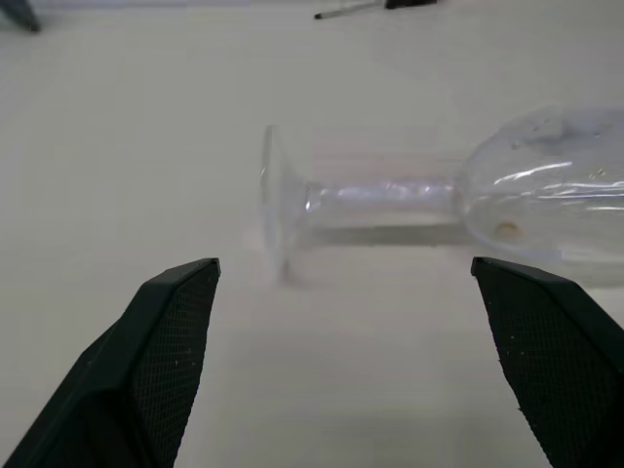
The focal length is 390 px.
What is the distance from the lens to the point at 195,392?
0.081m

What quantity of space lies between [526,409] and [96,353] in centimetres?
8.2

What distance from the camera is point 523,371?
0.080 meters

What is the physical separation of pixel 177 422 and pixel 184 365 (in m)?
0.010

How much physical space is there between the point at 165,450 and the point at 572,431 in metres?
0.070

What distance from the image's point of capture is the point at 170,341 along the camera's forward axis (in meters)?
0.069

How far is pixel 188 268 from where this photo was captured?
0.288 ft

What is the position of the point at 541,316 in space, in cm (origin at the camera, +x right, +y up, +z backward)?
(4.5, -1.6, -7.5)

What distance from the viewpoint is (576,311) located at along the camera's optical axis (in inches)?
2.70

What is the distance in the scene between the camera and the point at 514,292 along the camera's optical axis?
8.5cm

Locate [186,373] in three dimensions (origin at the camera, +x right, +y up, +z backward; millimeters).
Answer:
(-25, -28, -77)

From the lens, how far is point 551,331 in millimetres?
72

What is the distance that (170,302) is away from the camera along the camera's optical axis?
71mm

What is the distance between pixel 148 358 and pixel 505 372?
0.075m

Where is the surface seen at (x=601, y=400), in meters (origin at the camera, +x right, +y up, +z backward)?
(0.045, -0.026, -0.061)

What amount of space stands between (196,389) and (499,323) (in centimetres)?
7.0

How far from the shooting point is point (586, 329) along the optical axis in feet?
0.212
